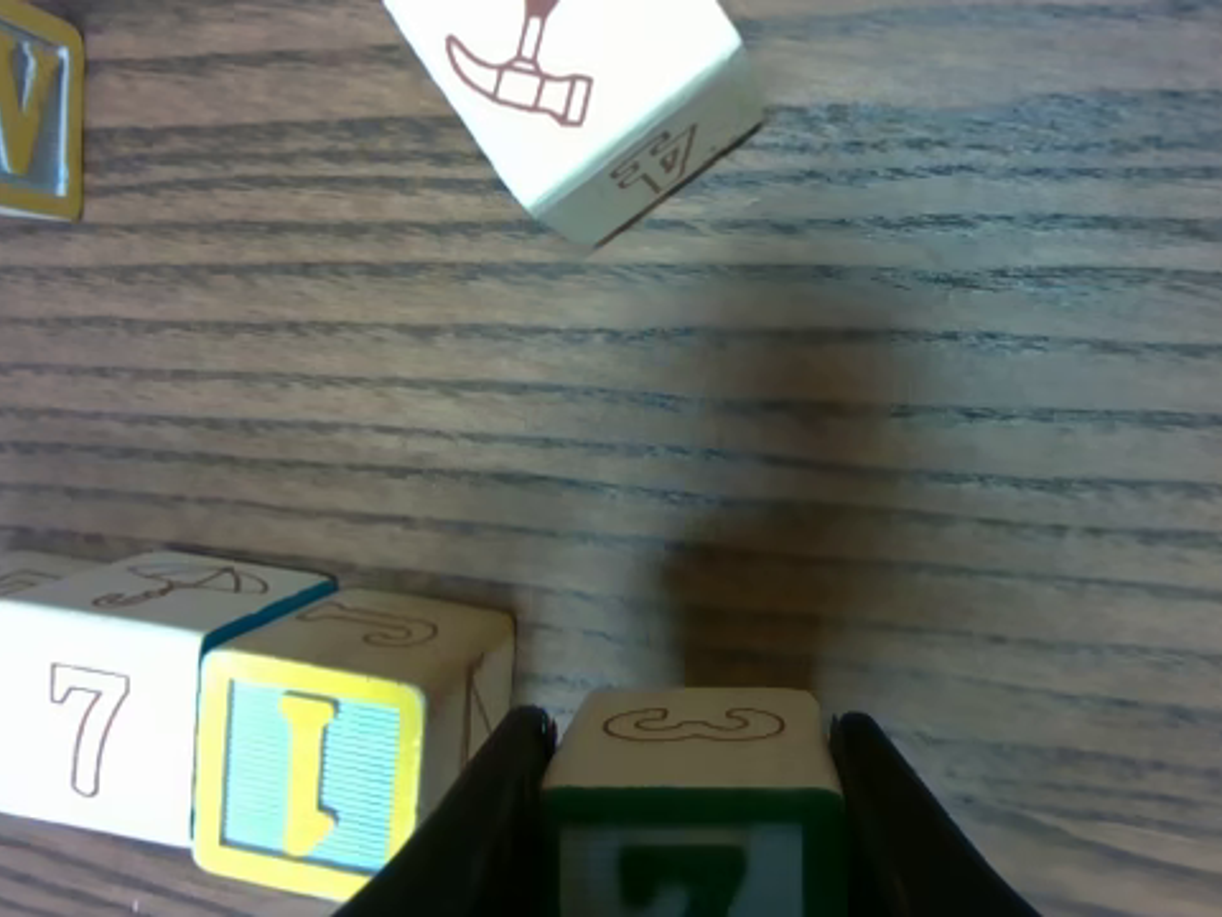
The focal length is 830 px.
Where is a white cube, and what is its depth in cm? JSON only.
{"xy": [100, 638], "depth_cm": 10.3}
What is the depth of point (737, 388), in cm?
12.1
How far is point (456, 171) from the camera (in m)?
0.12
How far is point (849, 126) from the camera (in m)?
0.12
